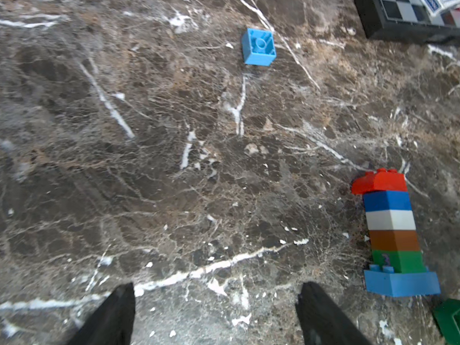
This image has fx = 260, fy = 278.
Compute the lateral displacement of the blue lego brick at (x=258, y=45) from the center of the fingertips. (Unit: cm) right 5.4
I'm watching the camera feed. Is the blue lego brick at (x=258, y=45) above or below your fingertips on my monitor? above
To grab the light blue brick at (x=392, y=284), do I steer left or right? right
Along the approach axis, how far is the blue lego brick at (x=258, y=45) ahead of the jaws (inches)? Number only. 10.2
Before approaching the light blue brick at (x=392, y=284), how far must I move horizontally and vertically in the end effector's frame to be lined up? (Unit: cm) right 17.4, then down 13.3
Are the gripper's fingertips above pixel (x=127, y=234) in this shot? no
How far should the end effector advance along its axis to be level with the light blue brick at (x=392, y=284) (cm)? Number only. 10.2
